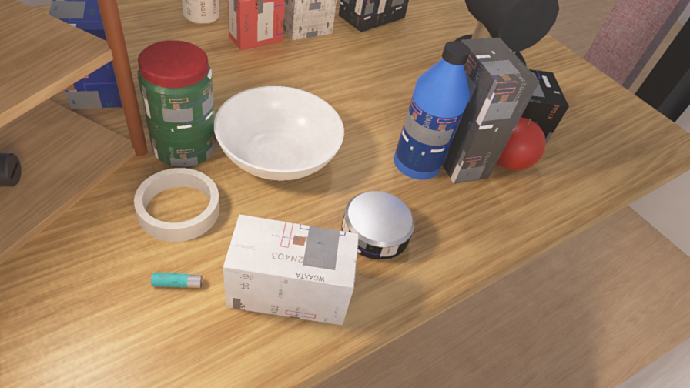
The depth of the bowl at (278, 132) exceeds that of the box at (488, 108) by 109 mm.
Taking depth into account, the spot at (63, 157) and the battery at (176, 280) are 233 mm apart.
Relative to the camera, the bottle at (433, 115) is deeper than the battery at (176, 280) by 87 mm.
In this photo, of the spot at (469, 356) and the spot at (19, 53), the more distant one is the spot at (469, 356).
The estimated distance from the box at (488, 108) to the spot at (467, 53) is 72 mm.
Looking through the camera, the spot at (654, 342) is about 1428 mm away.
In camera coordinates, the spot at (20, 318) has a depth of 479 mm.
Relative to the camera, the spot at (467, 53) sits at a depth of 565 mm.
